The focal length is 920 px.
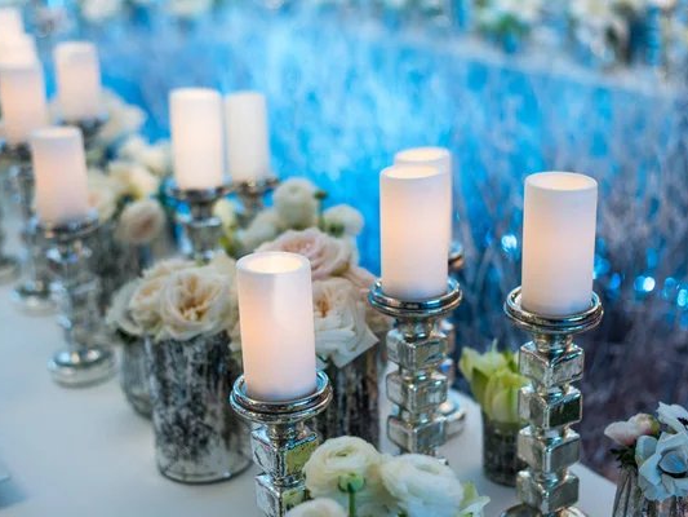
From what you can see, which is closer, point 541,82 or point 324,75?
point 541,82

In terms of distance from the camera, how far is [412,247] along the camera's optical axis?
0.89 metres

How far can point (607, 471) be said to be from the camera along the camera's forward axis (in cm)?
148

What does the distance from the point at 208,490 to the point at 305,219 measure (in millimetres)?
366

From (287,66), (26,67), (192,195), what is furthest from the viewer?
(287,66)

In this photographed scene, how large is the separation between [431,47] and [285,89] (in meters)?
0.47

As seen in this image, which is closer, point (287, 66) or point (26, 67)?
point (26, 67)

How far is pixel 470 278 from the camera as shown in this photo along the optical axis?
5.57 ft

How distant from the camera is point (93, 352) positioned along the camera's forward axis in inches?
53.4

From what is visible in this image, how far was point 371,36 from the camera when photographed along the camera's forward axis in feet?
10.1

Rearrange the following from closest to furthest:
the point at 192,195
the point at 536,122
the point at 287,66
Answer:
1. the point at 192,195
2. the point at 536,122
3. the point at 287,66

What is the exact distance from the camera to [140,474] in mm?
1096

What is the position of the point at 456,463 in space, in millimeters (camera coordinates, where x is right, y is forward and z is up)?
(131, 1081, -239)

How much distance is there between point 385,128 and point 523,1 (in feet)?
2.07

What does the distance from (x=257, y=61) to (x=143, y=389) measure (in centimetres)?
233

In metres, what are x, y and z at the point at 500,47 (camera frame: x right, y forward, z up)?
(0.44, 2.63, 0.60)

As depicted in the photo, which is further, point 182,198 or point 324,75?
point 324,75

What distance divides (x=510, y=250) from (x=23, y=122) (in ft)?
2.89

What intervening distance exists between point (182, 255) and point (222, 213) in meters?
0.26

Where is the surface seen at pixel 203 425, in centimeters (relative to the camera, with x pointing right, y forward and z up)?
(-16, 105, -19)

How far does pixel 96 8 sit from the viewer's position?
3942mm

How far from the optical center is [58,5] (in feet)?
12.8

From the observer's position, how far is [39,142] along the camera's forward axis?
128cm
